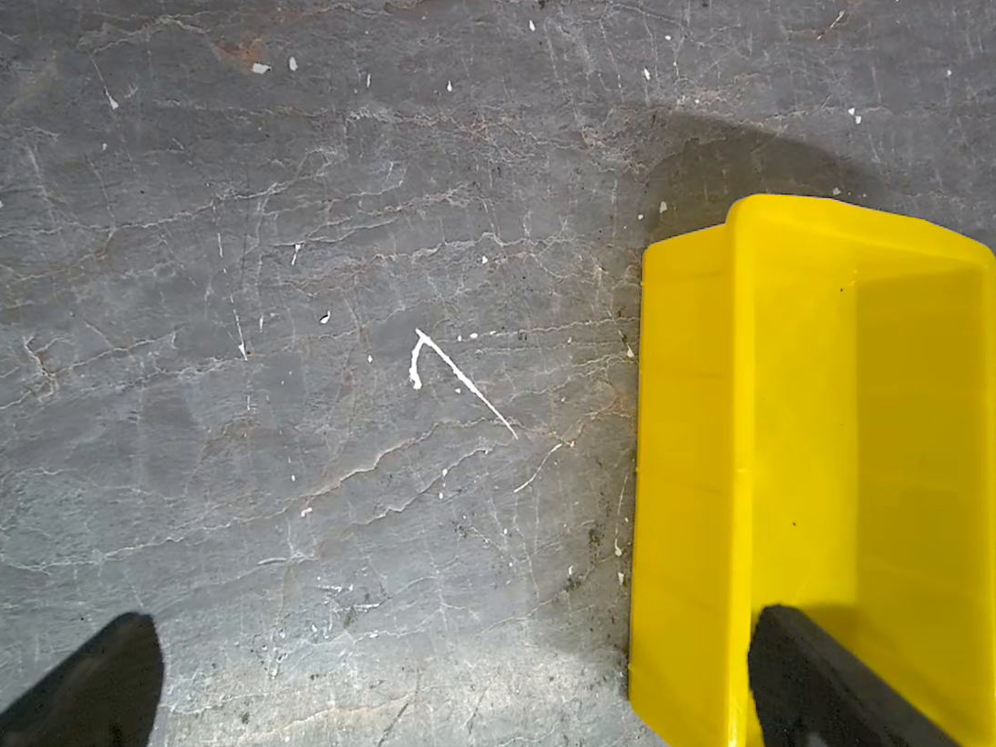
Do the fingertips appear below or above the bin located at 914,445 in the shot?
Below.
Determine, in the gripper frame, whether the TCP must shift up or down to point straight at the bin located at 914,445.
Down.
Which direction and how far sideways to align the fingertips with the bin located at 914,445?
Right: 25.3 cm.
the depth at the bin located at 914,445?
34.0 cm.
